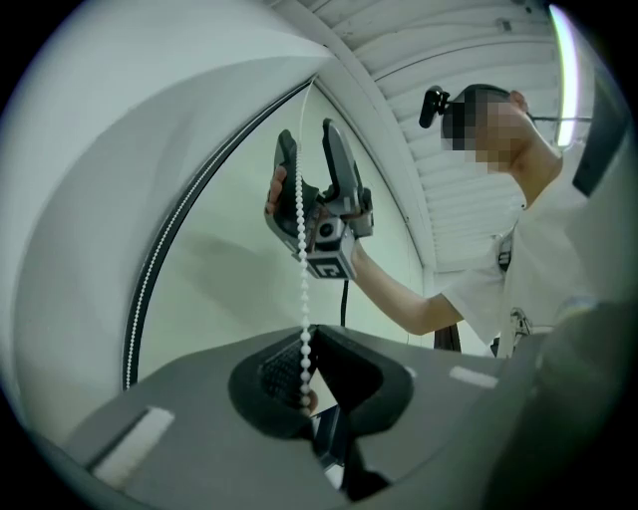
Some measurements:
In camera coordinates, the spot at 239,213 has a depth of 10.3 inches.
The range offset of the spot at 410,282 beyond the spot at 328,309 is 41.5 inches.
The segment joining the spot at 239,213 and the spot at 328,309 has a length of 12.6 inches.
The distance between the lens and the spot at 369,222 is 7.3 inches.
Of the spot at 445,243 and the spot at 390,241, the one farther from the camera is the spot at 445,243.
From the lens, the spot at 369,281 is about 10.0 inches away.
